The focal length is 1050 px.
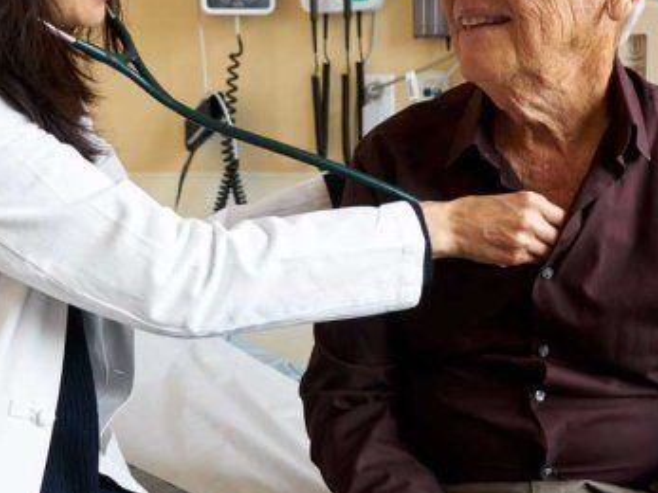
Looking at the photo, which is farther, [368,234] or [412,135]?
[412,135]

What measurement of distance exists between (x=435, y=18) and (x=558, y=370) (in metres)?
1.25

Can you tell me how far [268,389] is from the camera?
181 centimetres

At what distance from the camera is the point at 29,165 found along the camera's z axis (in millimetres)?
941

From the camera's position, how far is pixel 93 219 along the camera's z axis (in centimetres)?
95

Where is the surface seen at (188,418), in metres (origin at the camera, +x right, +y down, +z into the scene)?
(-0.24, 0.29, 1.76)

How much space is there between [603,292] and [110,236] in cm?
54

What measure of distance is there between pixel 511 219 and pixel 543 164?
0.22 metres

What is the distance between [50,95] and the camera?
1046 mm

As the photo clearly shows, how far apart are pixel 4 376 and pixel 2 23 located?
13.5 inches

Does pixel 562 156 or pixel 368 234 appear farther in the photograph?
pixel 562 156

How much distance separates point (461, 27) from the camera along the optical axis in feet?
4.09

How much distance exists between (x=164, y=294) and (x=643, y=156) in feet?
1.89

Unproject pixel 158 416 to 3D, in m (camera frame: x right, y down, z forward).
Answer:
(-0.29, 0.29, 1.79)

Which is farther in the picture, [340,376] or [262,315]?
[340,376]

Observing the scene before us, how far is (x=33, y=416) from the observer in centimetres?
99

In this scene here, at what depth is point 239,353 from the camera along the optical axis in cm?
194

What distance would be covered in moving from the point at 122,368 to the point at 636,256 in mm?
587

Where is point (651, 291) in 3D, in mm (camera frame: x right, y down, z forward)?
(349, 49, 1155)

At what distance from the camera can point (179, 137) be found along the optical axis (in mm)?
2571

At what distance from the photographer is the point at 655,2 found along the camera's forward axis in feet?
6.58
